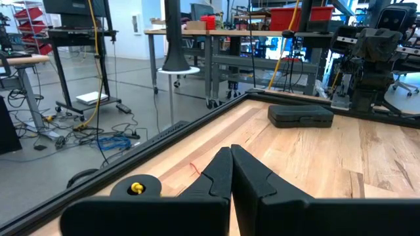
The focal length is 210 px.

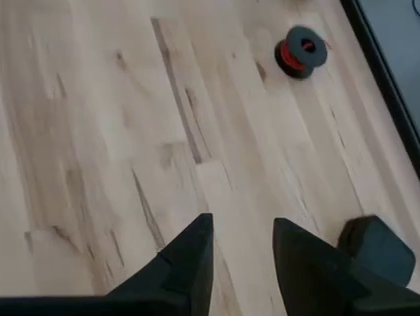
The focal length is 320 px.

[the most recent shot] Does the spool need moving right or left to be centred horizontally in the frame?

Left.

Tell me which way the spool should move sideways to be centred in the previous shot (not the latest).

Right.

